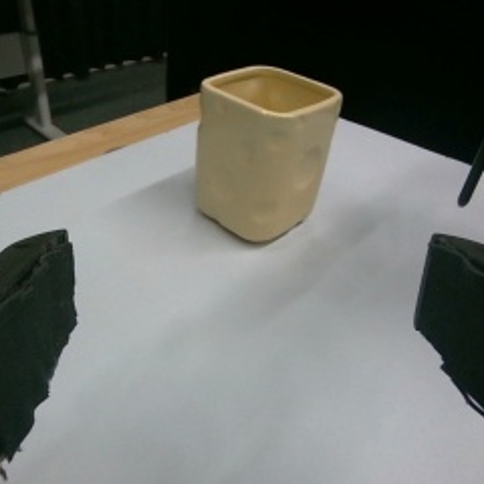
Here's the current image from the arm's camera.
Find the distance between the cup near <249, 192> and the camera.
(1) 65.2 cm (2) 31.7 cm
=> (2)
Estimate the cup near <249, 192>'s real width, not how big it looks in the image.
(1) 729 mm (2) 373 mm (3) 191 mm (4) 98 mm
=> (4)
